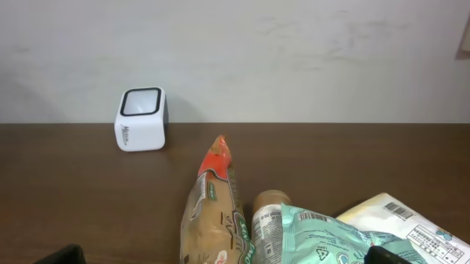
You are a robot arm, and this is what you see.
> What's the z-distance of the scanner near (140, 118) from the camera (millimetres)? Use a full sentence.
The camera is separated from the scanner near (140, 118) by 518 mm.
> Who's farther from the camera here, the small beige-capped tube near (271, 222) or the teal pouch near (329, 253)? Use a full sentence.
Of the small beige-capped tube near (271, 222) and the teal pouch near (329, 253), the more remote from the camera is the small beige-capped tube.
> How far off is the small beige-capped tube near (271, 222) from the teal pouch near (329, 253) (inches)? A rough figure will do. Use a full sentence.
The distance separating the teal pouch near (329, 253) and the small beige-capped tube near (271, 222) is roughly 3 in.
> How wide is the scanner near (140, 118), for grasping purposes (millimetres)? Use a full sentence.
The span of the scanner near (140, 118) from edge to edge is 94 mm.
